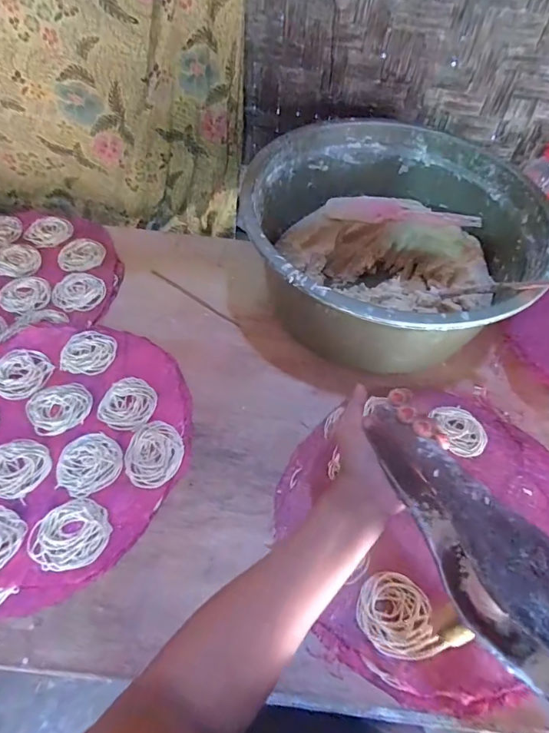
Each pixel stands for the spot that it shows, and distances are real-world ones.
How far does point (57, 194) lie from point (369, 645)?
915 millimetres

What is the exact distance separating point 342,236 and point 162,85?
35.6 cm

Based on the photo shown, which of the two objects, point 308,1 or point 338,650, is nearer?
point 338,650

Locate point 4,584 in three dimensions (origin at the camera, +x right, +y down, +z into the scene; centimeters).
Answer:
(-27.7, 22.4, 45.1)

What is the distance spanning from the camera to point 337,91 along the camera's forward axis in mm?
759

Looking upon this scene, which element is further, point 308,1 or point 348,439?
point 308,1

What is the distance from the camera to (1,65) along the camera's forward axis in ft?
2.161

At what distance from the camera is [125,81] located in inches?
26.18

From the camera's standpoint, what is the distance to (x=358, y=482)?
396 millimetres

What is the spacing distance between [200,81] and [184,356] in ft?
1.459

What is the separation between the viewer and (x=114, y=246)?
759 millimetres

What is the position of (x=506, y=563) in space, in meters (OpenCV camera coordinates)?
(0.154, 0.131, 0.288)

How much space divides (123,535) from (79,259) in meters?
0.467

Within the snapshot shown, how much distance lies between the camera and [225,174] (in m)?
0.830

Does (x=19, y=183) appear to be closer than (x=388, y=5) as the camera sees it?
No

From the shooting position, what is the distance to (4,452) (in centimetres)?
52.8

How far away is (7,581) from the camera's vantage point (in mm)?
453

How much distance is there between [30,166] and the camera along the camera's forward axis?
80.7 centimetres

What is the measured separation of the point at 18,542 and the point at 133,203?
609 millimetres

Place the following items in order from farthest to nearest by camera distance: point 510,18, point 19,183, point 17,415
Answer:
point 19,183 > point 510,18 > point 17,415

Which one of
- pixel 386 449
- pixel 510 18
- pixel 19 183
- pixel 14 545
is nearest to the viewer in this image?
pixel 386 449

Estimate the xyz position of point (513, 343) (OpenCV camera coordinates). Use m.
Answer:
(0.347, -0.034, 0.629)

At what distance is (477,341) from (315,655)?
0.476m
